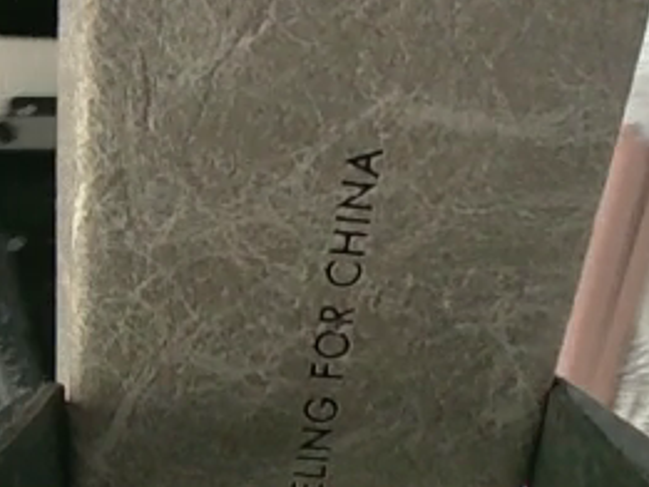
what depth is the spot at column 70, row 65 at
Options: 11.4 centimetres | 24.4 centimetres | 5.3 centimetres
11.4 centimetres
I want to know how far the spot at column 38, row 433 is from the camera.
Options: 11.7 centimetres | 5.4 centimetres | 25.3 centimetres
11.7 centimetres
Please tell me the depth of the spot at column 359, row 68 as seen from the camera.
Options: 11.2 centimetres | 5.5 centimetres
11.2 centimetres
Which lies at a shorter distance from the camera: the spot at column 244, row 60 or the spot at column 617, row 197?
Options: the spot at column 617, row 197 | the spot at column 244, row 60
the spot at column 244, row 60
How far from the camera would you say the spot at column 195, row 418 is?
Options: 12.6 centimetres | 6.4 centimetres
12.6 centimetres
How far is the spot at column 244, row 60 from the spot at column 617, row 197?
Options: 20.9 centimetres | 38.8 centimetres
38.8 centimetres
